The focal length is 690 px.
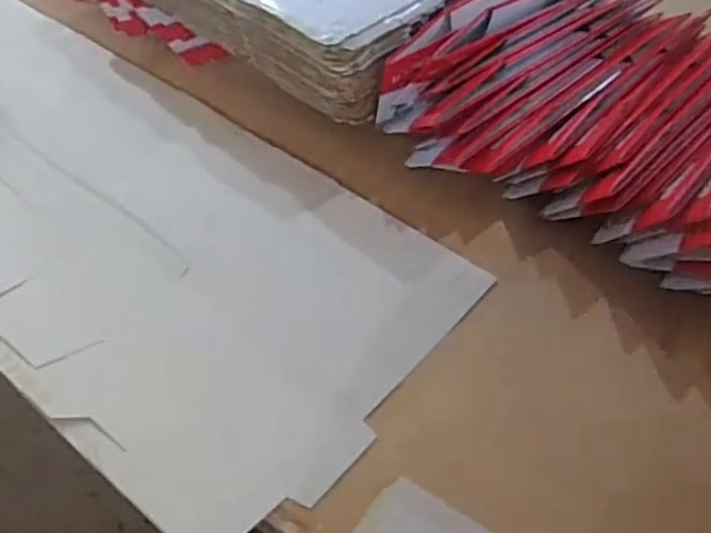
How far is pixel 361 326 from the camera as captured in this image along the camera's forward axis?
63.3cm

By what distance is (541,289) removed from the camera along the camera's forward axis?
26.72 inches

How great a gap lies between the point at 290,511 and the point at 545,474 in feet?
0.798

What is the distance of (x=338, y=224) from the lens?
712 millimetres

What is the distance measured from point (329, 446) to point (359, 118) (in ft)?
1.297

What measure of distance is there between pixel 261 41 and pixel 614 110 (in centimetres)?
39.6

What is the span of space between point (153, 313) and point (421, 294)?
257 millimetres

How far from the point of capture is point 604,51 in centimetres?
78.8

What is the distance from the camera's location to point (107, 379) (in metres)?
0.624

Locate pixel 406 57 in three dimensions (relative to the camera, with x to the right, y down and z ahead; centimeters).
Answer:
(5.6, -22.0, 74.7)

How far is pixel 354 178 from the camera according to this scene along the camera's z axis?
794 mm

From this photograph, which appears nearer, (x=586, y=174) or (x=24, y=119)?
(x=586, y=174)

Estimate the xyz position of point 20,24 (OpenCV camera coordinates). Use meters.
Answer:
(-0.464, -0.334, 1.007)

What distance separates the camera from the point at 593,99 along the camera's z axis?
28.95 inches

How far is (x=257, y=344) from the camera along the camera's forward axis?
2.113 feet

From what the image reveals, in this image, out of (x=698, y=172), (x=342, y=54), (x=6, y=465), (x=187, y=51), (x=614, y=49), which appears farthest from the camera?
(x=6, y=465)

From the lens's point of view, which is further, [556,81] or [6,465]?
[6,465]

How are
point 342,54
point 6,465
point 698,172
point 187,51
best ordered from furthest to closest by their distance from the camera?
point 6,465 > point 187,51 > point 342,54 > point 698,172

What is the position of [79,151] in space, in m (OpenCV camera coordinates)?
(-0.312, -0.130, 0.811)

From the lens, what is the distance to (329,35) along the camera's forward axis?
0.722 metres

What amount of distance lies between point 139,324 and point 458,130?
1.244 ft

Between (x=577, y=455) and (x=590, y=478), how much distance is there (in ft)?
0.075
